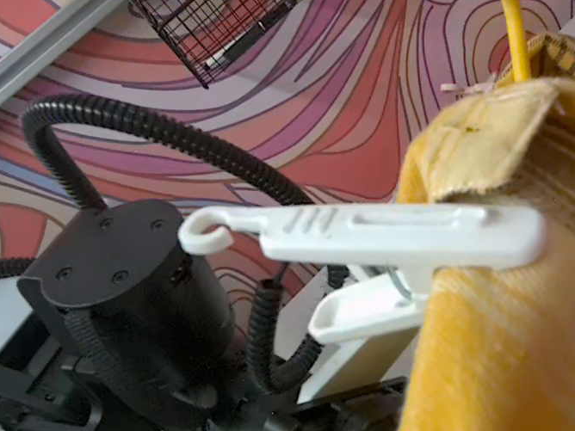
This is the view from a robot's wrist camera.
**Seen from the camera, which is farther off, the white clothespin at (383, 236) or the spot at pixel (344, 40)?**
The spot at pixel (344, 40), by depth.

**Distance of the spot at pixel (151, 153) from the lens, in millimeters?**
It's roughly 745 mm from the lens.

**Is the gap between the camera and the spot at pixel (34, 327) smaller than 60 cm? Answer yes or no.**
yes

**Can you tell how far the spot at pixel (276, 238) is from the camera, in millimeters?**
Roughly 131 mm.

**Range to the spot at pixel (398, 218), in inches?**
4.3 in, roughly.

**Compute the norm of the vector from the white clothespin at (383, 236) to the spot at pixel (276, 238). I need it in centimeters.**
Close to 2.9 cm.

